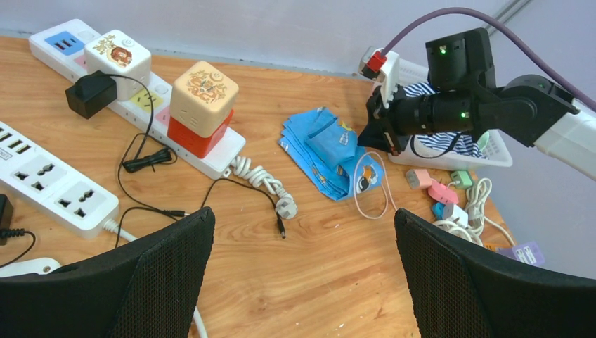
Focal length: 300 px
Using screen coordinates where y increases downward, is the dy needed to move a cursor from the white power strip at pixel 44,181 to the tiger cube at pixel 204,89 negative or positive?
negative

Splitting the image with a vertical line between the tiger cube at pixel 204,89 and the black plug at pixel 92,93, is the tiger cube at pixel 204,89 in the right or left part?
right

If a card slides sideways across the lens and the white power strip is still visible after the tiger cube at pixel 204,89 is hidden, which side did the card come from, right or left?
right

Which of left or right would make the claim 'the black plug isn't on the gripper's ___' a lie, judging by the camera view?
left

